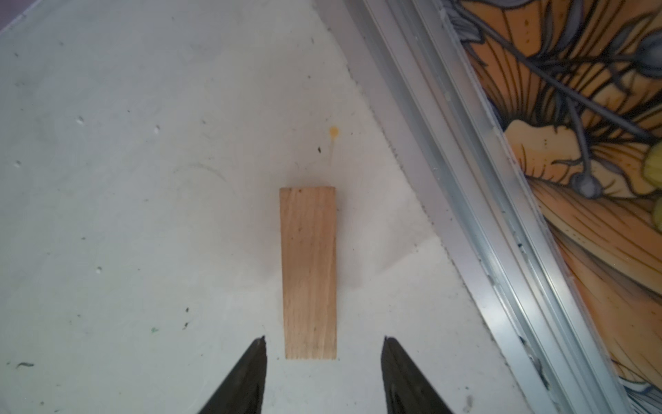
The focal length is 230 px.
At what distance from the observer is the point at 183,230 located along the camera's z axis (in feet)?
0.386

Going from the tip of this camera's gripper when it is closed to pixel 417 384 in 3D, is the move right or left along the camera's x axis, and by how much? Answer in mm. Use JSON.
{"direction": "right", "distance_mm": 28}

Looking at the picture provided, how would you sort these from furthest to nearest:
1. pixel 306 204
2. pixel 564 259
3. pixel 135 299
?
1. pixel 564 259
2. pixel 135 299
3. pixel 306 204

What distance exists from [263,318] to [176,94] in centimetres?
11.2

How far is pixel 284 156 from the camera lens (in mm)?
114

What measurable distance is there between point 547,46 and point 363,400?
0.623 ft

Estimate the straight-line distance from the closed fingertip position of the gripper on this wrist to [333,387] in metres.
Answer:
0.049

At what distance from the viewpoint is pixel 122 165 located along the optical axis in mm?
114

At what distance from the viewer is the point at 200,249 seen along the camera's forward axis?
0.390ft

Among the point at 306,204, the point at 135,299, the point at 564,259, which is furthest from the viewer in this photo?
the point at 564,259

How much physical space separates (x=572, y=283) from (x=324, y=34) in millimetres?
226

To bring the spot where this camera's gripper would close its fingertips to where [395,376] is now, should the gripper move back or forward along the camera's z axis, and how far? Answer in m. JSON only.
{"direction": "back", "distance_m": 0.019}

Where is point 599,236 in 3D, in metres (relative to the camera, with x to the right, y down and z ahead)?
(0.159, 0.009, 0.133)

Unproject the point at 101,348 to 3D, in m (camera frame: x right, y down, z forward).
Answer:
(-0.121, 0.065, 0.125)

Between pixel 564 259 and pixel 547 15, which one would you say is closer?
pixel 547 15

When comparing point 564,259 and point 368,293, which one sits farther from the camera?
point 564,259

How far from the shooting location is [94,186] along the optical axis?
0.379 ft

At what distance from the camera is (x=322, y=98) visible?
0.364 feet

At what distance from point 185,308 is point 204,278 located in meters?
0.019

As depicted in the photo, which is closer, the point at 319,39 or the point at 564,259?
the point at 319,39

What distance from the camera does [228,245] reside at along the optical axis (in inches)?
4.67

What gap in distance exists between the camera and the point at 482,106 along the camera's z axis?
0.507ft

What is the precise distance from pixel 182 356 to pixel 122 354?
3.3cm

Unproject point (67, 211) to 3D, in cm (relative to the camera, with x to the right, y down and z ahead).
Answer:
(-13.0, -0.4, 11.7)

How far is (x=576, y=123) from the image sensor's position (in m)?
0.115

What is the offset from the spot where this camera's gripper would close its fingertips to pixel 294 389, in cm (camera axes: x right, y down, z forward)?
(-1.5, 3.7, 3.3)

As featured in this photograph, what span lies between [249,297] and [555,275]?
21.1 centimetres
